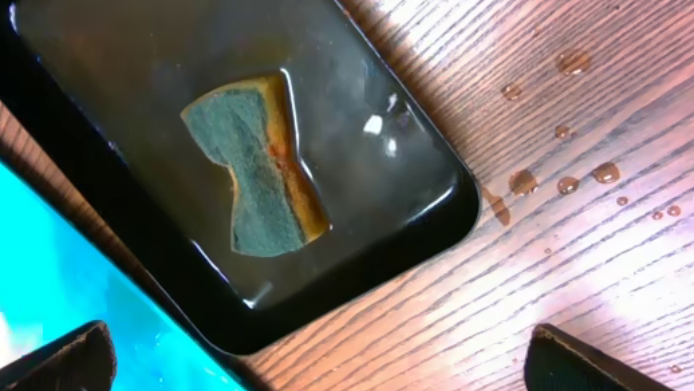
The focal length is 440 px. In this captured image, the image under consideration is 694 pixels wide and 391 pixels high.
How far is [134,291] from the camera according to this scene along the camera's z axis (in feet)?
1.00

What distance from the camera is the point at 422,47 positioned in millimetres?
209

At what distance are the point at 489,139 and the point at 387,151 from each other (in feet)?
0.17

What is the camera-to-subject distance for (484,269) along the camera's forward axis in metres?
0.24

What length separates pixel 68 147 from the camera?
0.25 m

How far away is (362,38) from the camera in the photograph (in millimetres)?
212

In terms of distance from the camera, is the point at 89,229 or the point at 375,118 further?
the point at 89,229

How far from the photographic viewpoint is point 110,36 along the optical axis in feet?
0.80

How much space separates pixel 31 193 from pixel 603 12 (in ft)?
1.18

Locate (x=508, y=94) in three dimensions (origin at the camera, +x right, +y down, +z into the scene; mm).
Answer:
(75, -47, 207)

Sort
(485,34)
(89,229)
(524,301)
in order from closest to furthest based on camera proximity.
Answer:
(485,34), (524,301), (89,229)

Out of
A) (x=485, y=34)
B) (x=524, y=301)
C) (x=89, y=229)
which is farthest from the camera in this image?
(x=89, y=229)

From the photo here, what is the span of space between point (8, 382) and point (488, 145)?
204mm

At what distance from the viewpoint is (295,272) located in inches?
10.72

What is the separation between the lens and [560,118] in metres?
0.21

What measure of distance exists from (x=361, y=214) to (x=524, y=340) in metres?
0.12

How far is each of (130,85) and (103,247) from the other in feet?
0.43

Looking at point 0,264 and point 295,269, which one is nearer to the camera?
point 295,269

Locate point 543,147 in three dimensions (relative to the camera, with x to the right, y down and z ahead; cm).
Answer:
(9.3, -2.3, 21.2)

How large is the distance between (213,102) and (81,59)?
4.38 inches

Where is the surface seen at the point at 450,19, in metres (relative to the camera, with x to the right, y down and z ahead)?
(0.047, -0.081, 0.202)

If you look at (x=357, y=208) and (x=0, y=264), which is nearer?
(x=357, y=208)

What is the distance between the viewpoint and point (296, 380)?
0.31 meters
